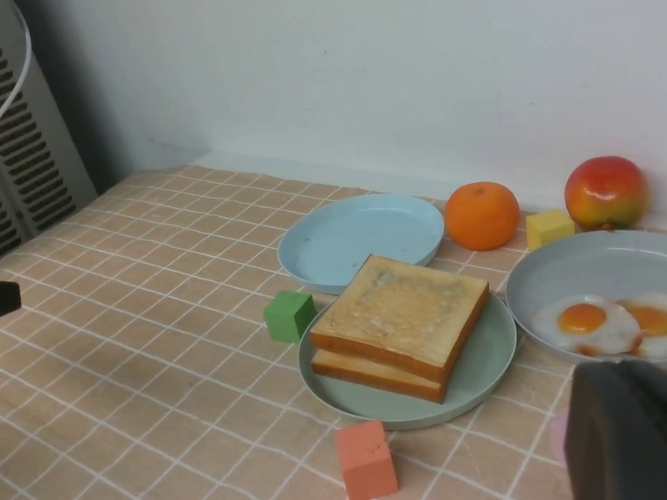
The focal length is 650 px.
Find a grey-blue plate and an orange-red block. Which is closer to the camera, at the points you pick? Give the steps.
Grey-blue plate: pixel (622, 272), depth ≈ 58.9 cm
Orange-red block: pixel (367, 459), depth ≈ 44.0 cm
Compare the depths: 44.0 < 58.9
Closer: orange-red block
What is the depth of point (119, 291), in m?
0.741
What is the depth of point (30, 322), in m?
0.723
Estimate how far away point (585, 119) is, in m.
0.646
